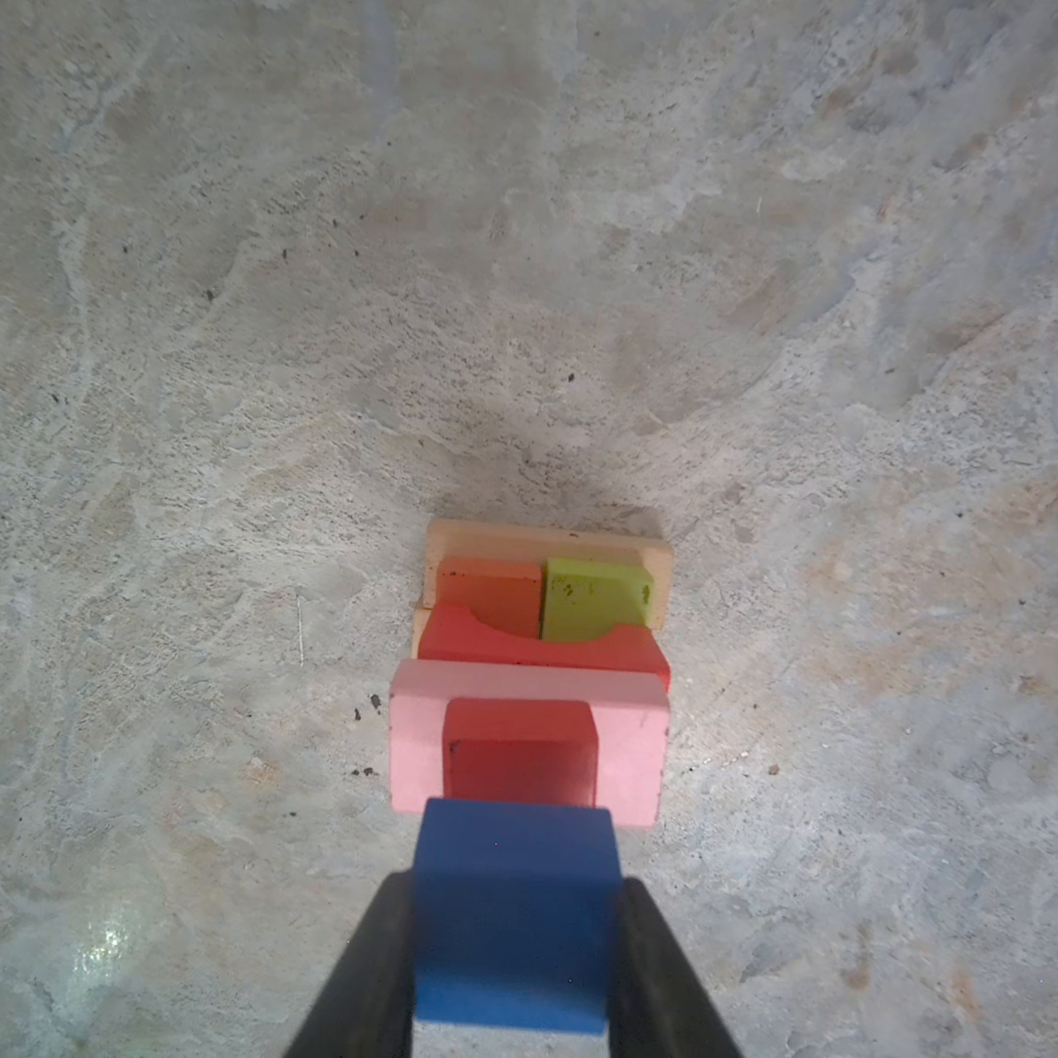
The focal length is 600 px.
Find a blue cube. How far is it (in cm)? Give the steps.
Pixel: (515, 867)
Edge pixels: (413, 908), (617, 922)
Span in pixels = √((617 − 413)² + (922 − 908)²) = 204 px
True span ≈ 2.7 cm
Depth = focal length × true span / span in pixels = 600 × 2.7 / 204 = 7.9 cm
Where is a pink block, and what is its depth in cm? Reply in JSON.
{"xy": [628, 697], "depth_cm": 12.7}
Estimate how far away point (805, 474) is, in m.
0.185
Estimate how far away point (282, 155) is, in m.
0.170
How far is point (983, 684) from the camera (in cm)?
20.1
